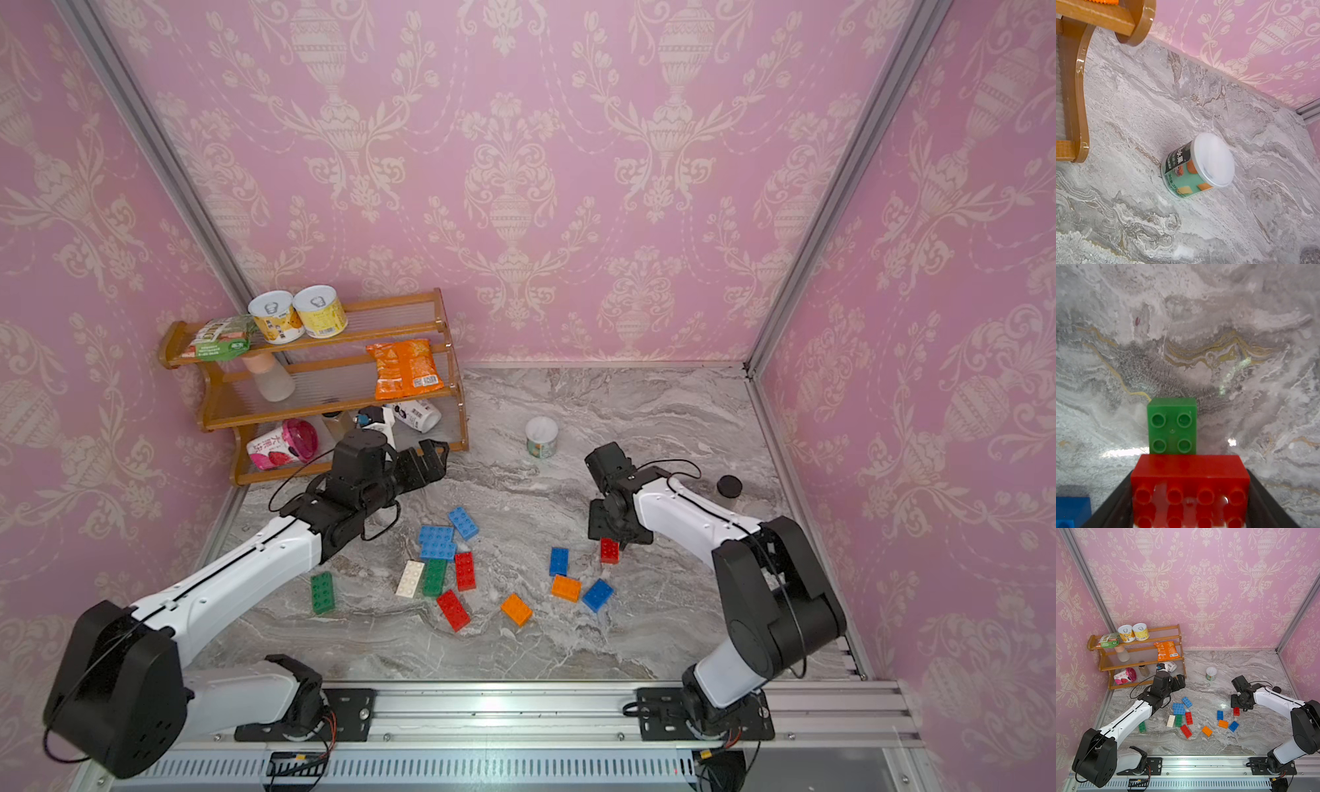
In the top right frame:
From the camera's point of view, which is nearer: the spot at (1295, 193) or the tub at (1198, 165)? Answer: Going with the tub at (1198, 165).
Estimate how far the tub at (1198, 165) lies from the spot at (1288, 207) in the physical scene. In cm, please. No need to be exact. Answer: Approximately 32 cm.
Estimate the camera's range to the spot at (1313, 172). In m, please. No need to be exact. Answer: The camera is 0.72 m from the spot at (1313, 172).
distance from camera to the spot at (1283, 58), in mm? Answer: Somewhere near 663 mm.
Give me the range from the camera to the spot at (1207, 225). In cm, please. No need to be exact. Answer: 38 cm, roughly.
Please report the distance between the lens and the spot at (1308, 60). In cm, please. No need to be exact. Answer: 69 cm from the camera.
